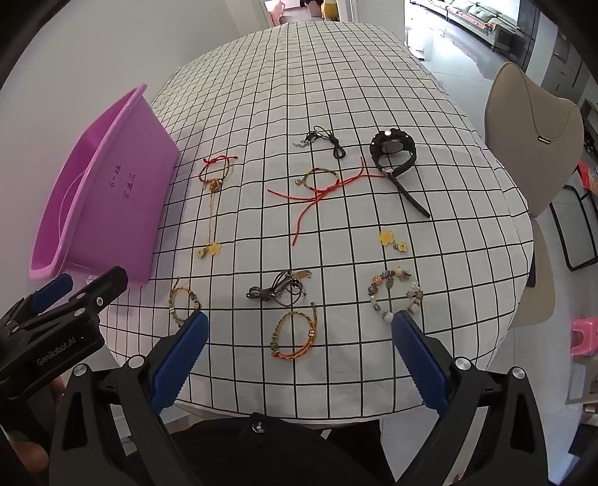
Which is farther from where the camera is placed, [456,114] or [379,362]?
[456,114]

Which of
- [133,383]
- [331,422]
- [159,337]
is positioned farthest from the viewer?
[159,337]

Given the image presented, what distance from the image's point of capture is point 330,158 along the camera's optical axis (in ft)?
1.060

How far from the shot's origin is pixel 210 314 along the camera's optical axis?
0.285 metres

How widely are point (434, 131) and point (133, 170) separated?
0.501 metres

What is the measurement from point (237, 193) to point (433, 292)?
12.10 inches

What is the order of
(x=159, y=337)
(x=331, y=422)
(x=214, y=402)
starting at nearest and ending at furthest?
(x=331, y=422) < (x=214, y=402) < (x=159, y=337)

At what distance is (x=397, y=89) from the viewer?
35.7cm

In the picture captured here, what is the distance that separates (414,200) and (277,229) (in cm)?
18.6

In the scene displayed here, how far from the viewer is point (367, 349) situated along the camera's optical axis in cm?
23.6

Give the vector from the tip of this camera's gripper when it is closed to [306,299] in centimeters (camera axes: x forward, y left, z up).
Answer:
(13.8, -0.6, -1.5)

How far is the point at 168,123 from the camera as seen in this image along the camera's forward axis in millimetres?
475

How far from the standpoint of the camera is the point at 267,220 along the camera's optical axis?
0.310m

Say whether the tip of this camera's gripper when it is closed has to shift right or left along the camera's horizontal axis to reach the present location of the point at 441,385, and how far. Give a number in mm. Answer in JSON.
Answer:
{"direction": "right", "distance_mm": 48}

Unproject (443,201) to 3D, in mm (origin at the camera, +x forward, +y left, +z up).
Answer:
(270, -199, 75)

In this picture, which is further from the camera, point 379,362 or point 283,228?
point 283,228

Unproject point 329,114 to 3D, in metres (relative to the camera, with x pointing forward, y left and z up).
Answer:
(0.358, -0.053, 0.255)

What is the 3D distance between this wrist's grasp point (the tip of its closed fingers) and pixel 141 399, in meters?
0.096

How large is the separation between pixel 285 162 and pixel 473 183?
29.9cm

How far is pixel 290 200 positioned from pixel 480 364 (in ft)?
1.119

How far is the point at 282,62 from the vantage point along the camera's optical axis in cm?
46.5

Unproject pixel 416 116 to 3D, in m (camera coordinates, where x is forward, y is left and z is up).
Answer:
(0.324, -0.213, 0.254)

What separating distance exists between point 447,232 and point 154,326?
0.447m

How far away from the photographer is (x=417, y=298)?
239mm

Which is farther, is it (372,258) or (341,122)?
(341,122)

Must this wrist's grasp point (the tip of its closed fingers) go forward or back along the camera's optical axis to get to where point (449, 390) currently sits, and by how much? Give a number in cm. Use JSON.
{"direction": "back", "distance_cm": 7.3}

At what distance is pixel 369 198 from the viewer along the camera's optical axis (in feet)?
0.955
